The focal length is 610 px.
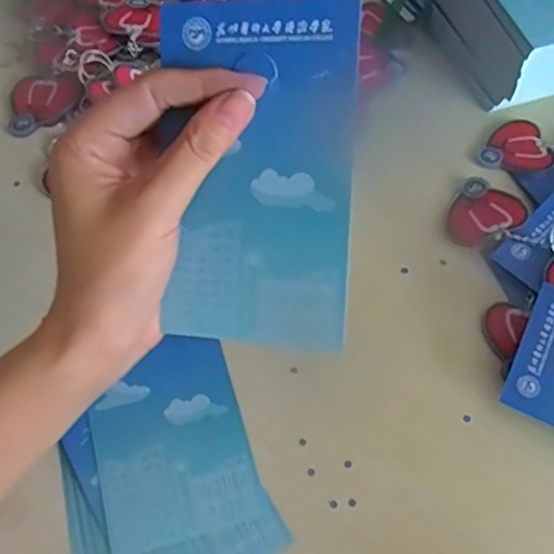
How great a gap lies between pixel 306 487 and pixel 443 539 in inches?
2.87

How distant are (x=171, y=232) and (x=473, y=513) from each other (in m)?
0.217

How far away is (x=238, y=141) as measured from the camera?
24.4cm

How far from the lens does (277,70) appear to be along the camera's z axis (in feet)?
0.777

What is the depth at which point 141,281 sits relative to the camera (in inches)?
9.25

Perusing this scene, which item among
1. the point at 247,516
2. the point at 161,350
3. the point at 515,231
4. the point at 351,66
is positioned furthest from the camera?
the point at 515,231

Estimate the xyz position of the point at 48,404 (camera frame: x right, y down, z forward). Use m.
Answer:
(-0.093, 0.052, 0.250)

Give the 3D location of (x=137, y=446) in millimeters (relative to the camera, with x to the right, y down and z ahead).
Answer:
(-74, 90, 326)

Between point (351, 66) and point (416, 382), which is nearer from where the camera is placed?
point (351, 66)

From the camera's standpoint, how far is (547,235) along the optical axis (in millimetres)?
392

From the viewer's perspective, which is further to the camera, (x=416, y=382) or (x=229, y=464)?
(x=416, y=382)

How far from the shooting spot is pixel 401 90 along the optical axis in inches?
17.97

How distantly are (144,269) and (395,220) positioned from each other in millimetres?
219

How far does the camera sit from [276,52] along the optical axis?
236 mm

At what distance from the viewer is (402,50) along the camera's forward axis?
1.578 feet

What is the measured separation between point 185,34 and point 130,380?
0.615ft

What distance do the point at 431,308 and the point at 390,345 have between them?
38mm

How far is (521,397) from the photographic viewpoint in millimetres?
342

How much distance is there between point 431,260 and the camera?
39.9cm

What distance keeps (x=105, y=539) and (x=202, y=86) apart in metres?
0.222

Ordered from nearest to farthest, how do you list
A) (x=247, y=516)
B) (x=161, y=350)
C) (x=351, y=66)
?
(x=351, y=66)
(x=247, y=516)
(x=161, y=350)

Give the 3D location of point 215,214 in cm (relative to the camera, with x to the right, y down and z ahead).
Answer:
(-2.6, -2.6, 25.4)
